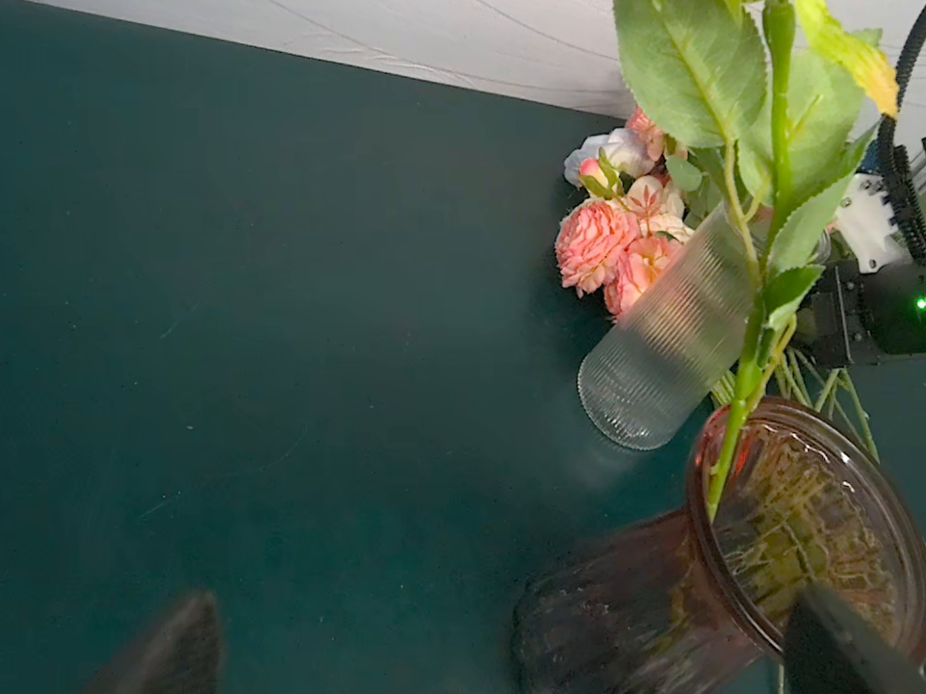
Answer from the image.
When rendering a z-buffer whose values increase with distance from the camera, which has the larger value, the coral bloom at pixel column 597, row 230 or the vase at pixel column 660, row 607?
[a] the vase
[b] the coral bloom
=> b
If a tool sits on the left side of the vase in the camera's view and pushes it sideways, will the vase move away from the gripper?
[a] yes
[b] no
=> a
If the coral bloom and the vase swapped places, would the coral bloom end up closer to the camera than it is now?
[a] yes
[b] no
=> a
